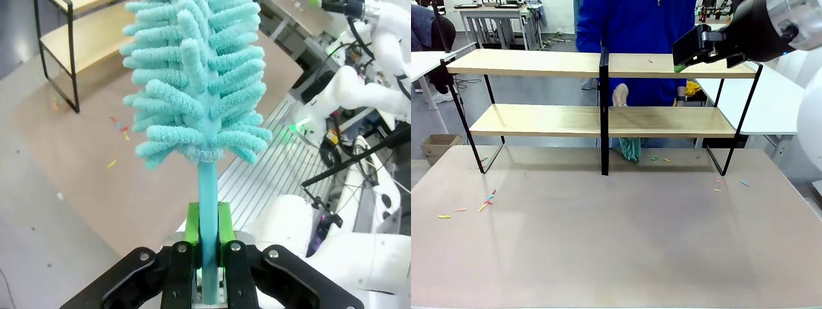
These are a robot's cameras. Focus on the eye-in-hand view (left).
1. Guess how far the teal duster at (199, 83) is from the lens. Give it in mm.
around 100 mm
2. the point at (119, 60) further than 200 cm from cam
no
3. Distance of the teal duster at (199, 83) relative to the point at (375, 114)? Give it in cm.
around 251.6 cm
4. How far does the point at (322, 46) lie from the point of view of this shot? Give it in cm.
around 176.0 cm
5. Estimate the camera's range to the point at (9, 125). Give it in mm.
around 1102 mm
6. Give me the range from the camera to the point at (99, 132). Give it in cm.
around 60.6 cm
